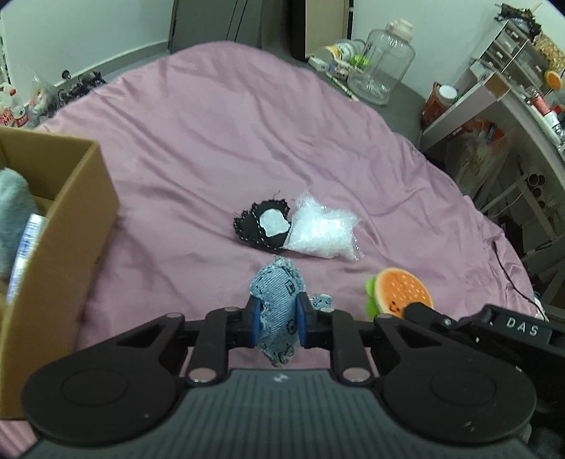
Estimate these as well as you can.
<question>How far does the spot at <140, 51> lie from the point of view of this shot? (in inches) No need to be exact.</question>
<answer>39 inches</answer>
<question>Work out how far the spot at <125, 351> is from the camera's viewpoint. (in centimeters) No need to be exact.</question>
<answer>6 centimeters</answer>
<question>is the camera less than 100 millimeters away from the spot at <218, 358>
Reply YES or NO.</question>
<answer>YES</answer>
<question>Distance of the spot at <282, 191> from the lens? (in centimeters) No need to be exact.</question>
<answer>28 centimeters</answer>
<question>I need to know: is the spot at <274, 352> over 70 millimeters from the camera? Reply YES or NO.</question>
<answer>YES</answer>
